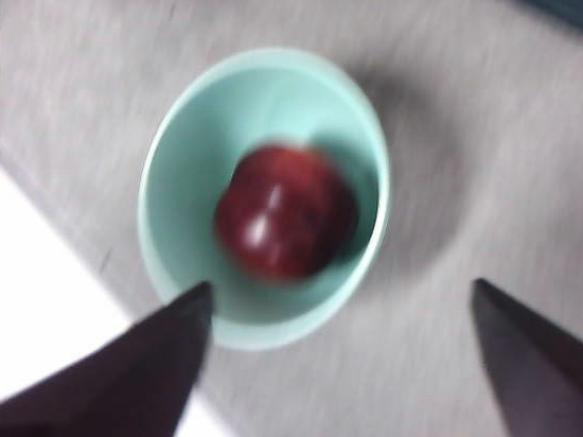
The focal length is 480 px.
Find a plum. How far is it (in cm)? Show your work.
Position in the image: (285, 212)
Edge pixels: (253, 275), (318, 154)
Span in the image = sqrt((318 - 253)**2 + (275 - 154)**2) = 137 px
True span ~ 6.0 cm
Depth = focal length * true span / span in the image = 480 * 6.0 / 137 = 21.0 cm
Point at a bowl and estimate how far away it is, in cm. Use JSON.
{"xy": [164, 172], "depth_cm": 22.5}
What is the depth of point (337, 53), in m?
0.261
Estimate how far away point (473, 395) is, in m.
0.214
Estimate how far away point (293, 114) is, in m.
0.240
